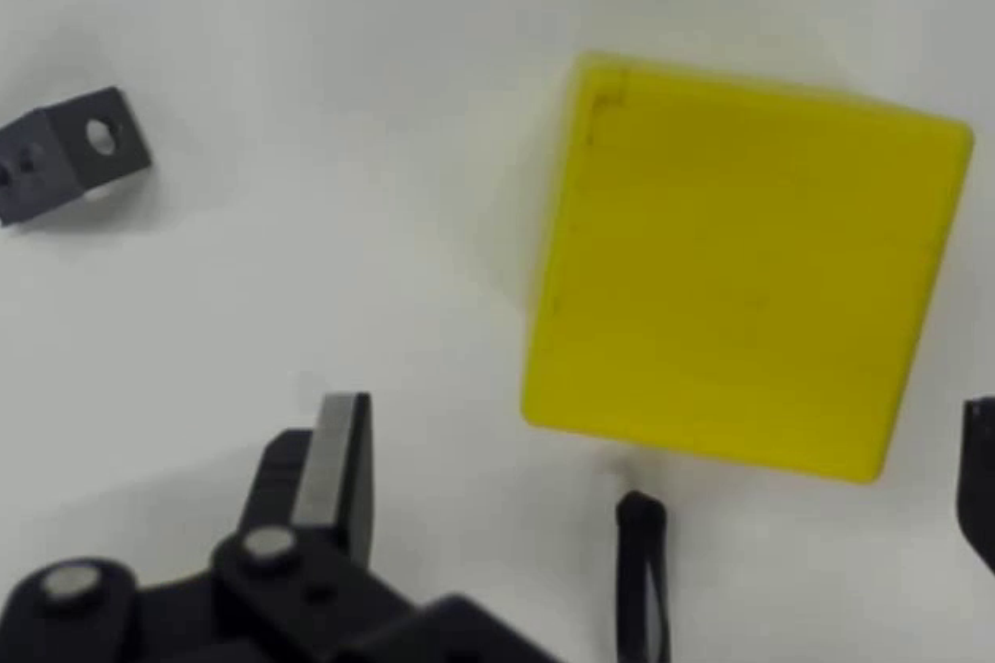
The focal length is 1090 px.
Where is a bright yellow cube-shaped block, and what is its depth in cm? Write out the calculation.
Position in the image: (757, 200)
Endpoints: (551, 235), (927, 300)
Size in pixels = sqrt((927 - 551)^2 + (300 - 235)^2) = 382 px
Physical size: about 4.9 cm
Depth = focal length * physical size / size in pixels = 1090 * 4.9 / 382 = 14.0 cm
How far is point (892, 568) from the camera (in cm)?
20.1
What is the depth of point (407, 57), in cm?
18.6
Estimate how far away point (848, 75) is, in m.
0.18
